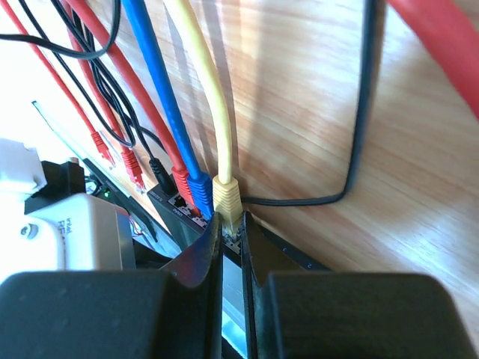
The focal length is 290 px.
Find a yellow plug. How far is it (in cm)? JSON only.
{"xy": [227, 200], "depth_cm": 12.9}
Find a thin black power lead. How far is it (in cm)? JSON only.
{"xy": [367, 63], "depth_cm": 6.0}
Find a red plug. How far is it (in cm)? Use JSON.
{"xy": [133, 170], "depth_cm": 25.4}
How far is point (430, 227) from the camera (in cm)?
7.6
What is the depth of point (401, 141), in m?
0.067
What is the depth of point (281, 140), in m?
0.099
